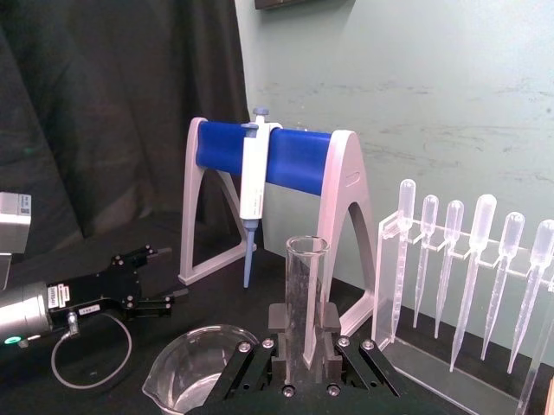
Prompt: From where this photo was taken, how far away is the spot at (448, 69)?
a) 29 centimetres
b) 14 centimetres
c) 61 centimetres
Response: c

Prompt: Which is the more faraway one, the spot at (361, 60) or the spot at (160, 138)?
a) the spot at (160, 138)
b) the spot at (361, 60)
Response: a

Prompt: Compare the depth of the spot at (35, 300) and the spot at (449, 290). Which is farther?
a) the spot at (449, 290)
b) the spot at (35, 300)
Response: a

Prompt: How far away from the viewer does the spot at (302, 227) sit?
a) 102 centimetres
b) 376 centimetres
c) 196 centimetres
d) 722 centimetres
Response: a

Prompt: Is the gap between the camera and the spot at (465, 25) smaller than 40 centimetres?
a) Yes
b) No
Response: b

